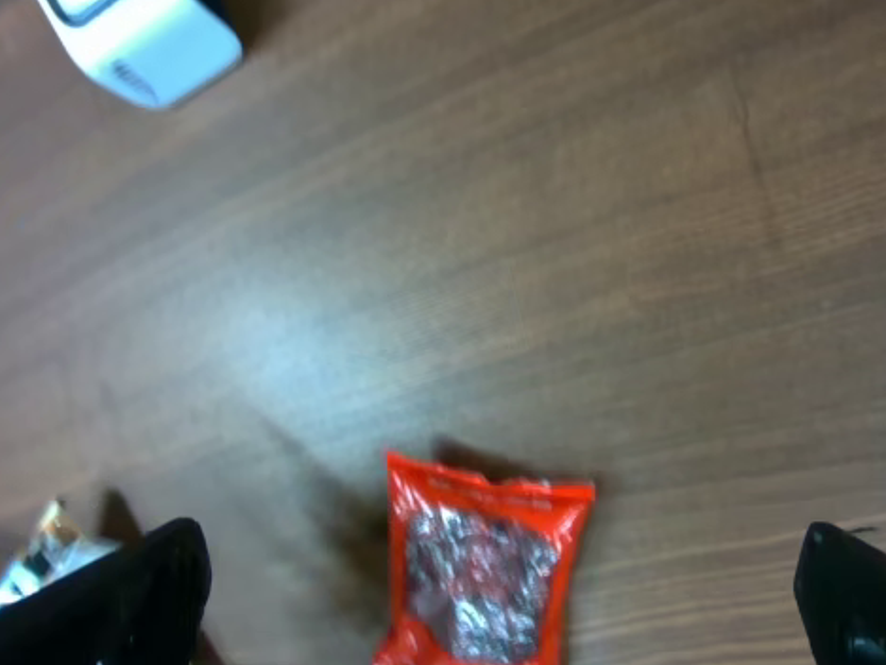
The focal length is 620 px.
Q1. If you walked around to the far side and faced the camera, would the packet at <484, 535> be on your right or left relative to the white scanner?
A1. left

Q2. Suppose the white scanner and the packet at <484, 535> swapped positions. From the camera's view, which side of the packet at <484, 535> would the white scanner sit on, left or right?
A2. right

